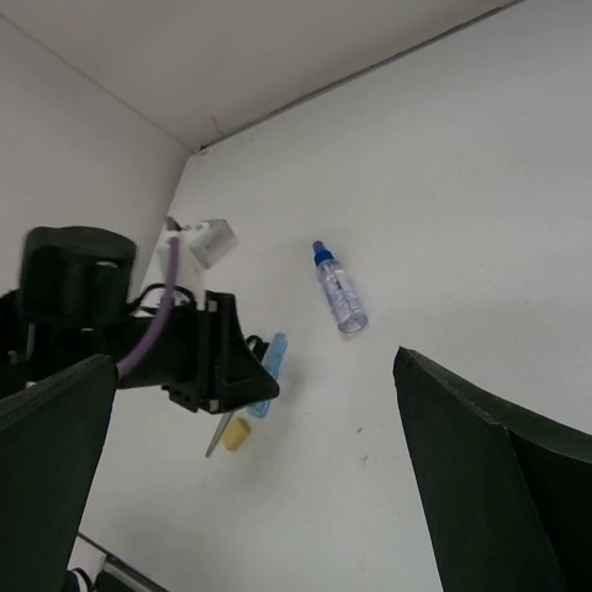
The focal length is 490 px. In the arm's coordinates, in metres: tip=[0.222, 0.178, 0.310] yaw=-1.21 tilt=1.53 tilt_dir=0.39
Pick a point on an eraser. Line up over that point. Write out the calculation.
Eraser: at (234, 432)
Going straight down, the gripper lands at: (561, 519)
Offset right in the image ≈ -0.298 m
Offset up in the image ≈ 0.139 m
Image right, in the arm's axes = (cos(yaw), sin(yaw)) = (cos(-1.21), sin(-1.21)) = (0.353, -0.936)
Image up, in the arm's axes = (-sin(yaw), cos(yaw)) = (0.936, 0.353)
Move = offset right · image right + offset up · image up = -0.298 · (0.353, -0.936) + 0.139 · (0.936, 0.353) = (0.025, 0.328) m
Target = tip + move = (0.222, 0.178) + (0.025, 0.328) = (0.247, 0.506) m
Length of the move = √(0.025² + 0.328²) = 0.329 m
Lined up before the move (within 0.02 m)? 0.329 ≥ 0.02, so no
